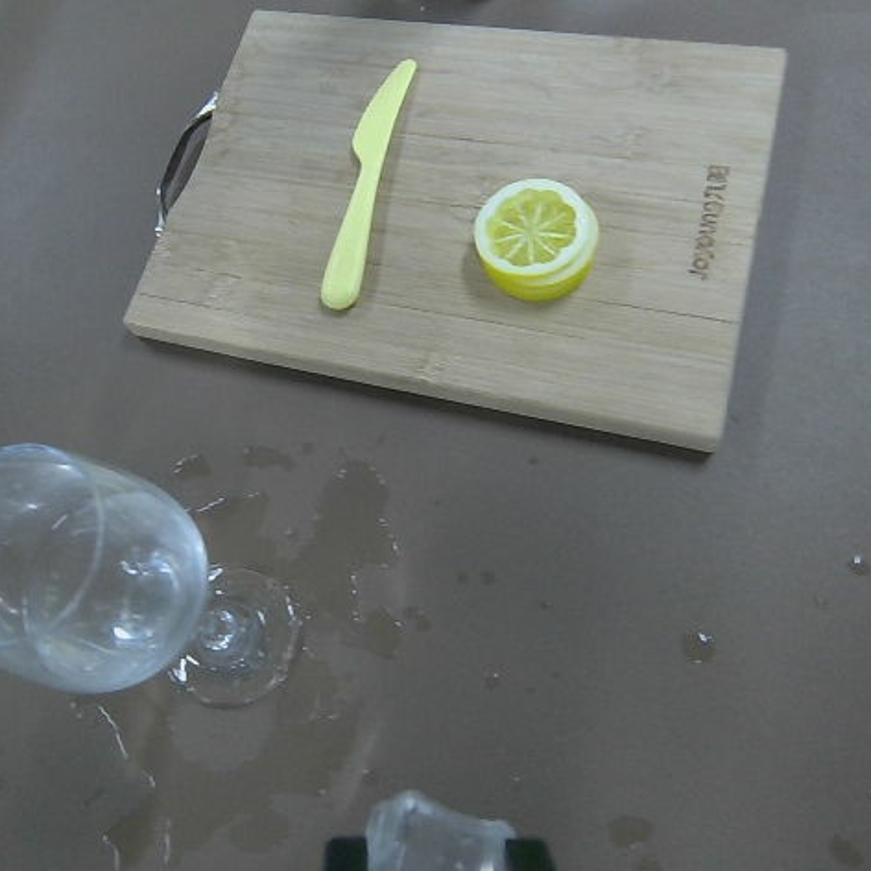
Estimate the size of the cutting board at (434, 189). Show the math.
Physical size ~ 32.2 cm
Edge pixels: (205, 144), (751, 252)
Size in the image = sqrt((751 - 205)**2 + (252 - 144)**2) = 557 px
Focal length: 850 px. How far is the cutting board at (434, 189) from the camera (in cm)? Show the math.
Depth = focal length * physical size / size in the image = 850 * 32.2 / 557 = 49.1 cm
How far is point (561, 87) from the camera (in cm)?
49.1
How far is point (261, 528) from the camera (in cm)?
44.9
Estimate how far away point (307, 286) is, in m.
0.478
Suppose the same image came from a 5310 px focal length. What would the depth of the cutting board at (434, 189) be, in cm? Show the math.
Depth = focal length * physical size / size in the image = 5310 * 32.2 / 557 = 307.0 cm
